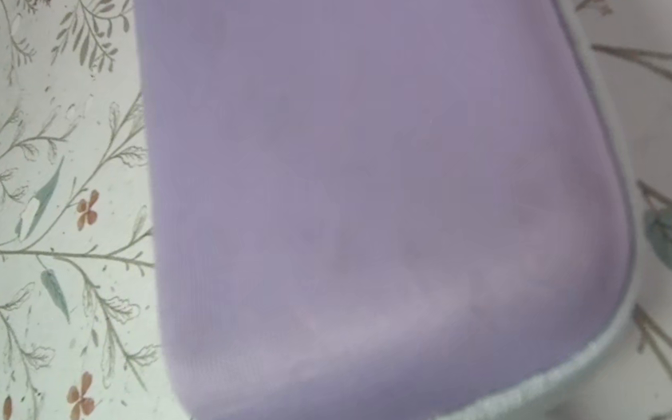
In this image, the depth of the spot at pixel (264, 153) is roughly 0.09 m.
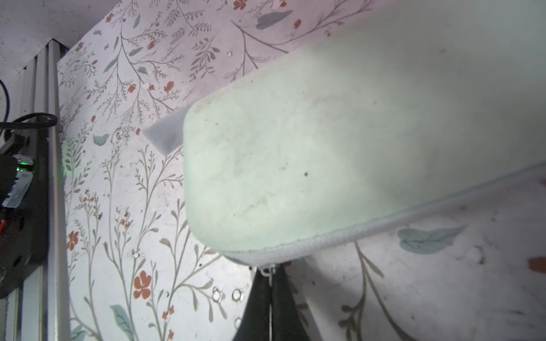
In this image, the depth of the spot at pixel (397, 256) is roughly 0.09 m.
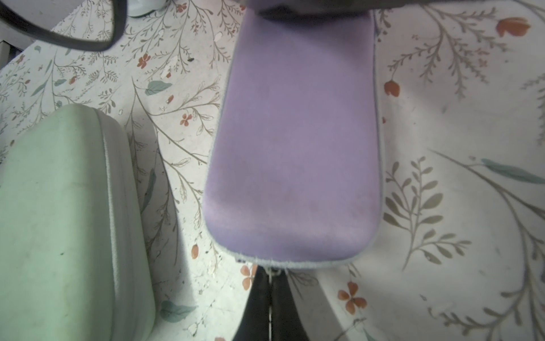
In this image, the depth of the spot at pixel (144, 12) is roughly 0.24 m.
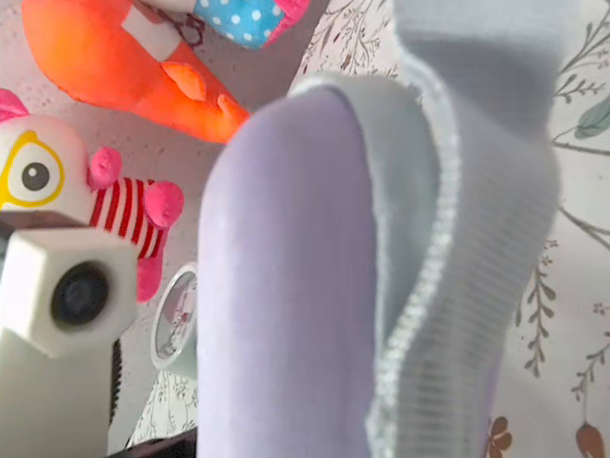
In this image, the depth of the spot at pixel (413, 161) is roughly 0.07 m.
